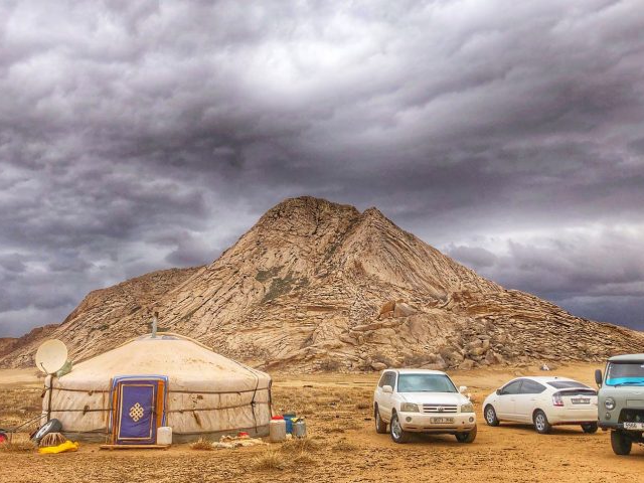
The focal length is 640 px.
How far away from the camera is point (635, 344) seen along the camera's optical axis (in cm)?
6293

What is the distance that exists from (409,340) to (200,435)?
42.5 metres

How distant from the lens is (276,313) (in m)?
73.3

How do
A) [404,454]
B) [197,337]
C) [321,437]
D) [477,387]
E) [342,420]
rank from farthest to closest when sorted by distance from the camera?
[197,337] > [477,387] > [342,420] > [321,437] > [404,454]

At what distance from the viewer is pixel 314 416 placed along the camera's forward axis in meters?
26.2

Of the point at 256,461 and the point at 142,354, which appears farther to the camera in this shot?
the point at 142,354

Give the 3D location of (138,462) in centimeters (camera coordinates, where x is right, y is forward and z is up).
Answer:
(-434, 1528, -524)

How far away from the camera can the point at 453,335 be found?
2368 inches

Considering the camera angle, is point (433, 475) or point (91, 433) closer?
point (433, 475)

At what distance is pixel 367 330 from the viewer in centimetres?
6148

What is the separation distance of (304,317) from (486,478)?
5841 cm

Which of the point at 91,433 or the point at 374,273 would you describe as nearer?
the point at 91,433

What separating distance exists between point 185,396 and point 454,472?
330 inches

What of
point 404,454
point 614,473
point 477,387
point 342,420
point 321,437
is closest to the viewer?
point 614,473

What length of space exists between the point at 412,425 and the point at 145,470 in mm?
6724

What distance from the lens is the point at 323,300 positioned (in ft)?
239

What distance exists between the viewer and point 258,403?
65.0 ft

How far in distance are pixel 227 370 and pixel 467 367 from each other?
37.6 m

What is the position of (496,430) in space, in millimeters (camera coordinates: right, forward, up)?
(5588, 20417, -6048)

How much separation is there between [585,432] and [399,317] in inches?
1704

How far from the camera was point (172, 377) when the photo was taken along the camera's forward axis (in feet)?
60.0

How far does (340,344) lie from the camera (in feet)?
197

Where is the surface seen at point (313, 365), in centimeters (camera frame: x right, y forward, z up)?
(-75, 5686, -1104)
